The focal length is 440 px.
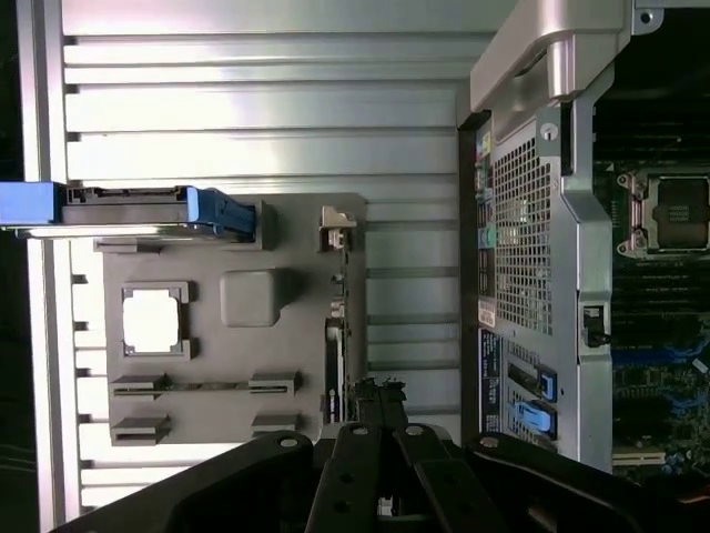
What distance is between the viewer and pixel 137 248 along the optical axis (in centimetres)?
32.5

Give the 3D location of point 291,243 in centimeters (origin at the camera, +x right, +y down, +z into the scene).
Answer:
(-5.2, -2.4, 36.5)

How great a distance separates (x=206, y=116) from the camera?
14.45 inches

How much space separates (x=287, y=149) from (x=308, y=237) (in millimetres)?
76

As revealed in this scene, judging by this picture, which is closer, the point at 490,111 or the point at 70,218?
the point at 70,218

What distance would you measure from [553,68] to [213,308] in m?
0.294

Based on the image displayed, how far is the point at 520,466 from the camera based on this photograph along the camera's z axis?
93 millimetres

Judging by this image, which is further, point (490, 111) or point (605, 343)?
point (490, 111)

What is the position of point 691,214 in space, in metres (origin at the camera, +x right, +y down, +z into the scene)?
(0.276, -0.047, 0.353)

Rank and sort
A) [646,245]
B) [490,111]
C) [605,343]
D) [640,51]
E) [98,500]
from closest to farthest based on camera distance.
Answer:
1. [605,343]
2. [640,51]
3. [490,111]
4. [646,245]
5. [98,500]

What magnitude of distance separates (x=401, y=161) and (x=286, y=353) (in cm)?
18.8

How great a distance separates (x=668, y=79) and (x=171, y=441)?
48.4 cm

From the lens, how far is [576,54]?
0.205 metres

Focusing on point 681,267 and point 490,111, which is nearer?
point 490,111

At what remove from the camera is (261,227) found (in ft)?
1.069

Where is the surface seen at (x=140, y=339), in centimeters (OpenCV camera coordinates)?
(-17.2, 5.4, 34.9)

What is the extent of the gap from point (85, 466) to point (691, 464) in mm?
518

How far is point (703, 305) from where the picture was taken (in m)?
0.356

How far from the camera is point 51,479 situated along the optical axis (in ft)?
1.230

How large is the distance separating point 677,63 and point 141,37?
40.8cm

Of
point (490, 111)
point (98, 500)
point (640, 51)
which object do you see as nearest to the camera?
point (640, 51)

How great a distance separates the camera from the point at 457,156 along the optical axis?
35.8 cm

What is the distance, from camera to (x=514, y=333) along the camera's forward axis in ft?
0.932
